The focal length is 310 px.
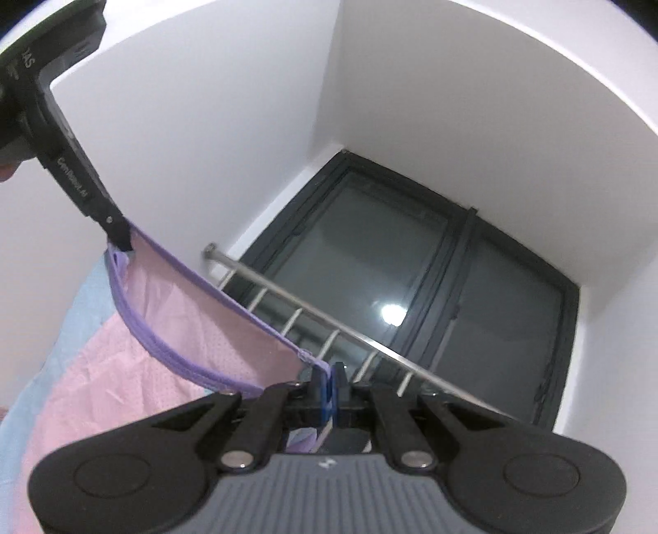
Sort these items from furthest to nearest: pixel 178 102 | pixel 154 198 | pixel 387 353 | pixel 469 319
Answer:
1. pixel 469 319
2. pixel 387 353
3. pixel 154 198
4. pixel 178 102

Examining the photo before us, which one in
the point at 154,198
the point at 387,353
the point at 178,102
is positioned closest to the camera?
the point at 178,102

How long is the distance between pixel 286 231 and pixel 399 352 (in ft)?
2.232

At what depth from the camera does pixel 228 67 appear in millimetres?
632

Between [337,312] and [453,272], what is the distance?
1.703 ft

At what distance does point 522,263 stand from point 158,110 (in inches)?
61.85

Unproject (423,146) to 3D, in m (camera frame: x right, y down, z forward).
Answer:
(0.425, -0.685, 1.227)

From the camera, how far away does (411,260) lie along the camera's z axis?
126.8 centimetres

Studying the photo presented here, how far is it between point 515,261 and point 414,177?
2.153 ft

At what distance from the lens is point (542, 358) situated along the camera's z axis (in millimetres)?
1097

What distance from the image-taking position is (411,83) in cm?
98.4

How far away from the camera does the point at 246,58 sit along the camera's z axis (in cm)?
66.3

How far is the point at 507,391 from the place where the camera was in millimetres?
1036

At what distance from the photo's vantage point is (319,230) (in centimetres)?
131.6

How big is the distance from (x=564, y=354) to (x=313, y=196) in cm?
139.2

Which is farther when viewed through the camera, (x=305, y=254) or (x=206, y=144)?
(x=305, y=254)

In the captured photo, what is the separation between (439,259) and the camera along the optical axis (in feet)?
4.104

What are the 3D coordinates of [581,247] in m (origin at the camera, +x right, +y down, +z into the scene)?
(1.190, -0.233, 1.072)

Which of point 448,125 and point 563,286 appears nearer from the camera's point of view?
point 448,125

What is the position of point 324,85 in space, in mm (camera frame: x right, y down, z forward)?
(-23, -904, 1087)

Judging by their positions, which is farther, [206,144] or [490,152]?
[490,152]

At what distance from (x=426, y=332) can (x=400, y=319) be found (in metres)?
0.111

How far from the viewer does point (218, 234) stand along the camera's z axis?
1.085 m
